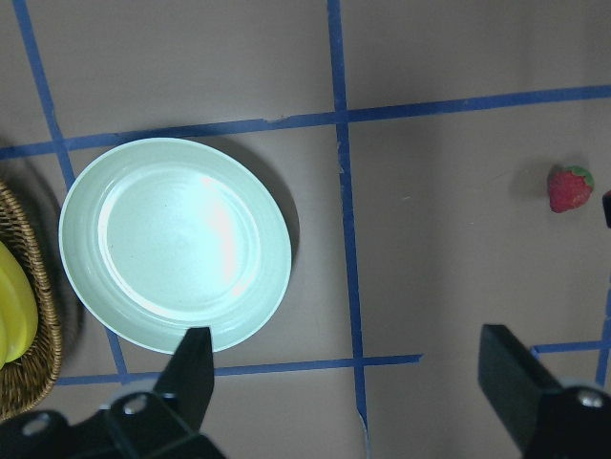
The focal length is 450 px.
* **real distance point column 537, row 92 to point column 476, row 241:** 5 inches.
* **distance from camera to point column 89, row 149:** 15 inches.
* **point column 221, row 382 z distance from camera:** 18 inches.
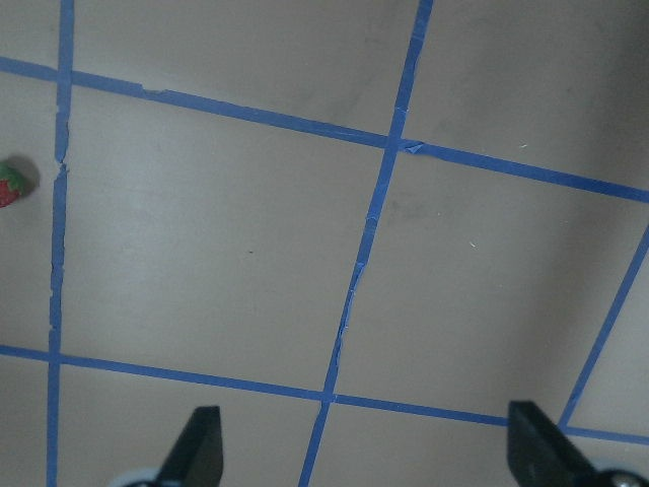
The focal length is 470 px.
* **real distance point column 107, row 216 to point column 76, row 160:** 2 inches.
* **distance from camera to point column 234, row 219:** 15 inches.
* **point column 207, row 144 z distance from camera:** 14 inches.
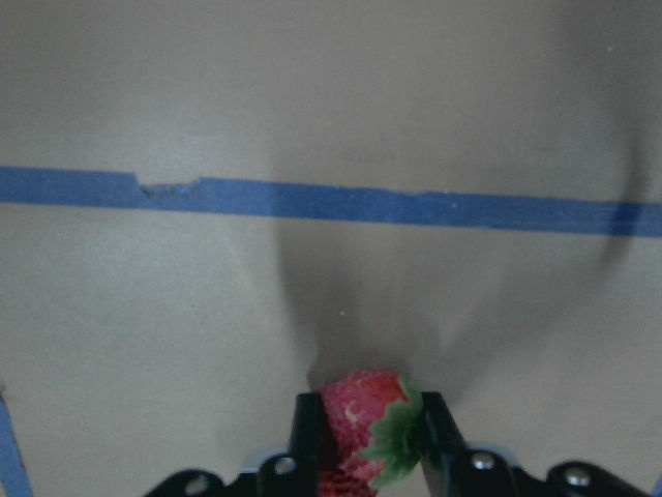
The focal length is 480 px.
* **real distance point column 258, row 458 to point column 141, row 391:** 2 inches.
* **distance from camera to point column 647, row 61:** 4 inches.
* **point column 258, row 458 z distance from camera:** 7 inches.
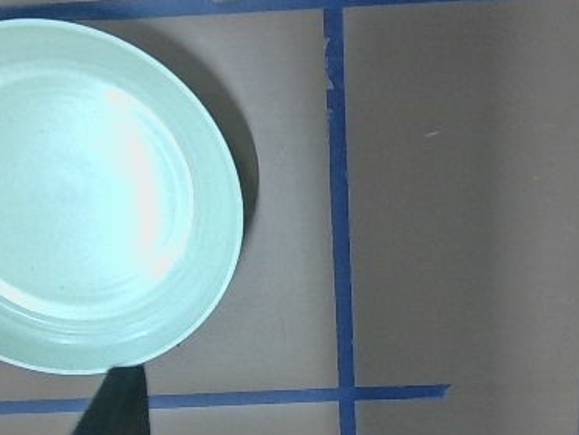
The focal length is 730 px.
* **real distance point column 457, row 116 to point column 448, row 287:** 4 inches.
* **distance from camera to point column 397, row 203:** 16 inches.
* **point column 154, row 299 z distance from camera:** 16 inches.
